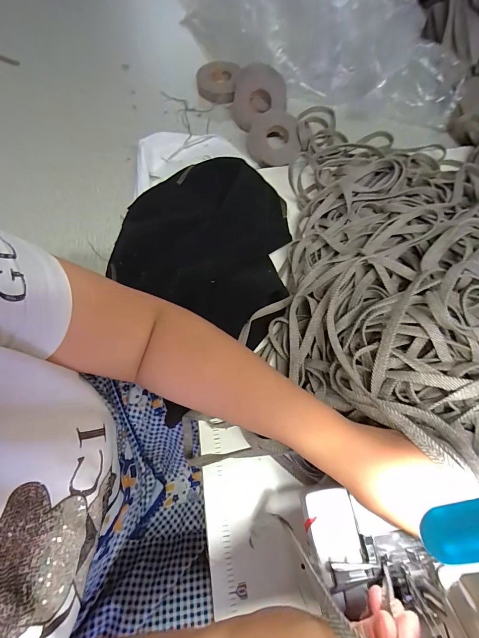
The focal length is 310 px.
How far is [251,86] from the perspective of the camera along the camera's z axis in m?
0.550

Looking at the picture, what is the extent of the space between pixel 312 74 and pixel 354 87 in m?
0.087

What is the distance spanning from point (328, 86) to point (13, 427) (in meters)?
0.707

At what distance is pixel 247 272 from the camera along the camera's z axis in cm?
41.7

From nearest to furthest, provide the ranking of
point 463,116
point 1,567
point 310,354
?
1. point 1,567
2. point 310,354
3. point 463,116

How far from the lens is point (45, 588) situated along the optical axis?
0.733ft

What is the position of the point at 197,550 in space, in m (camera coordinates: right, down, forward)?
(-0.059, 0.328, 0.447)

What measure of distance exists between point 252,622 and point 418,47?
765mm

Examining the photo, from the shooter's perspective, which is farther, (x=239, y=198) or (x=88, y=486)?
(x=239, y=198)

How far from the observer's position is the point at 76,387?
266 millimetres

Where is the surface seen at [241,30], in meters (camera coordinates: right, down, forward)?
(0.005, -0.574, 0.592)

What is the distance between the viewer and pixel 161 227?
46.2 centimetres

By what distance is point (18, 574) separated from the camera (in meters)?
0.208

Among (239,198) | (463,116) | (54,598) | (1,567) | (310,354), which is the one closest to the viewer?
(1,567)

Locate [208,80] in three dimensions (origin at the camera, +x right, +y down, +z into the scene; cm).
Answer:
(-6.0, -45.5, 57.1)

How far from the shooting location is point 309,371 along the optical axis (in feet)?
1.193

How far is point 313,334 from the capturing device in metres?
0.365

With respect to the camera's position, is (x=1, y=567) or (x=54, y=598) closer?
(x=1, y=567)

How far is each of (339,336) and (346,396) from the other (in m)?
0.068

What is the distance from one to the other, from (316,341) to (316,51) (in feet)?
1.907

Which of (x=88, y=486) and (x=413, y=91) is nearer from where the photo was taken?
(x=88, y=486)

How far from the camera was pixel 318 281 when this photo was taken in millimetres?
388

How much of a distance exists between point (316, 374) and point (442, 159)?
16.70 inches
